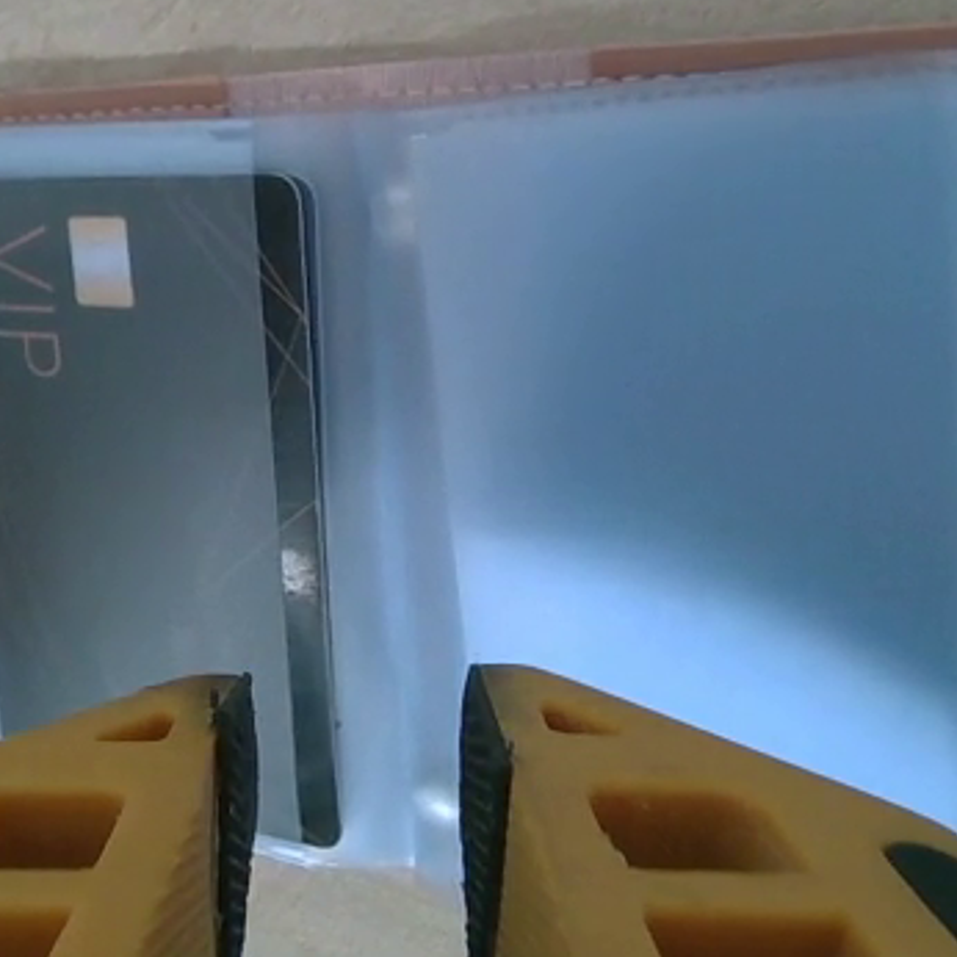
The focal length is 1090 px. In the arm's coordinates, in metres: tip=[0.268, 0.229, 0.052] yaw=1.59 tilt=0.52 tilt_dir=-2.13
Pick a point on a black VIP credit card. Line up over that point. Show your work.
Black VIP credit card: pixel (98, 471)
Spot straight below the gripper: (489, 577)
Offset right in the picture: about -0.051 m
Offset up in the picture: about 0.006 m
Picture right, in the arm's axes = (cos(yaw), sin(yaw)) = (cos(1.59), sin(1.59)) = (-0.019, 1.000)
Picture up, in the arm's axes = (-sin(yaw), cos(yaw)) = (-1.000, -0.019)
Move = offset right * picture right + offset up * picture up = -0.051 * (-0.019, 1.000) + 0.006 * (-1.000, -0.019) = (-0.005, -0.051) m
New position = tip + move = (0.268, 0.229) + (-0.005, -0.051) = (0.263, 0.178) m
Distance to move = sqrt((-0.005)^2 + (-0.051)^2) = 0.051 m
Lined up before the move (within 0.02 m)? 0.051 >= 0.02, so no
